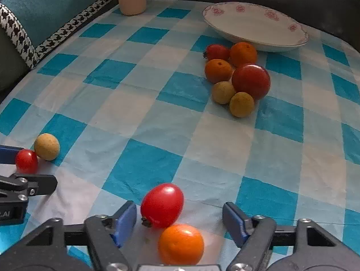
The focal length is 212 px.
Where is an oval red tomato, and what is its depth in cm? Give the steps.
Location: (162, 205)
Edge pixels: (157, 229), (167, 183)
Size in the image = √((167 − 157)² + (229 − 183)²) = 47 px
Actual size ≈ 3.3 cm
Depth = focal length × actual size / size in the image = 212 × 3.3 / 47 = 14.9 cm
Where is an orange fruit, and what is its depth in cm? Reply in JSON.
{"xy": [180, 243], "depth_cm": 12.3}
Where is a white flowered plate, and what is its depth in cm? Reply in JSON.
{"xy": [254, 27], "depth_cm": 31.1}
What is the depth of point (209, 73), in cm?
23.0
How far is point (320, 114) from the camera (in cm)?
21.1
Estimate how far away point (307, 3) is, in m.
0.28
